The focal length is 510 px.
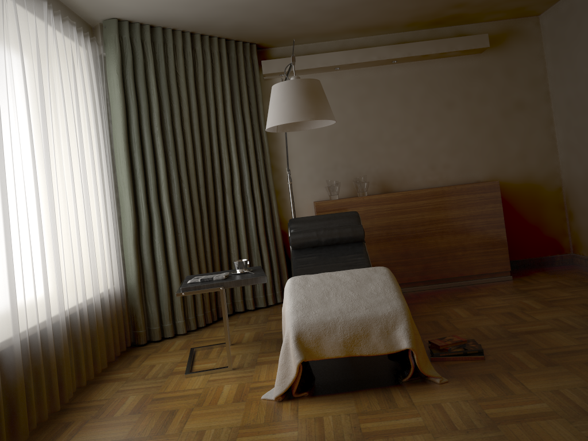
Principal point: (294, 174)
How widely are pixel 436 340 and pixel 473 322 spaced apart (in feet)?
2.13

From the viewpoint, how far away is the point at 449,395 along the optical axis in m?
2.30

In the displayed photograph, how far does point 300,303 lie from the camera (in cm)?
263

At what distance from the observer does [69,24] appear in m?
3.34

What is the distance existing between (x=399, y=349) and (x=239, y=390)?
884 millimetres

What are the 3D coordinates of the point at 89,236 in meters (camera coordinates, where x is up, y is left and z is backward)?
(-0.39, 1.30, -3.23)

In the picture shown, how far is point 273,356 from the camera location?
316 cm

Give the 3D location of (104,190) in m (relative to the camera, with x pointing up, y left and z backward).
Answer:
(-0.11, 1.35, -3.60)

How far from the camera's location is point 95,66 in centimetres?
373

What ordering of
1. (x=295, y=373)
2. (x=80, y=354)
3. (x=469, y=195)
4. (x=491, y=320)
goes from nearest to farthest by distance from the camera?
(x=295, y=373) < (x=80, y=354) < (x=491, y=320) < (x=469, y=195)

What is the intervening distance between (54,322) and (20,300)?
337 mm

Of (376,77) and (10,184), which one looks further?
(376,77)

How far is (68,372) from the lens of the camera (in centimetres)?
274

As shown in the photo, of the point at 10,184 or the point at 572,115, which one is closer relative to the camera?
the point at 10,184

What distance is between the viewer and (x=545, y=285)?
4184 mm

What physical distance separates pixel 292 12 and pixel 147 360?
2857mm

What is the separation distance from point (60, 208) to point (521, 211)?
13.6 feet

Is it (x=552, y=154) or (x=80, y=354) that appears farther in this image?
(x=552, y=154)

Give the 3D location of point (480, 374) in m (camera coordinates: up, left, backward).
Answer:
(-0.98, -0.92, -2.50)

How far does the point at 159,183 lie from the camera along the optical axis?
13.1 feet

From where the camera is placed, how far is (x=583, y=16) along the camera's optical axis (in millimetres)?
4344

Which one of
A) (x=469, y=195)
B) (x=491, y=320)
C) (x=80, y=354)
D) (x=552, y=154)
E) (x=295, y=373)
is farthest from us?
(x=552, y=154)

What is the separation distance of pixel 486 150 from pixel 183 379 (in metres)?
3.59
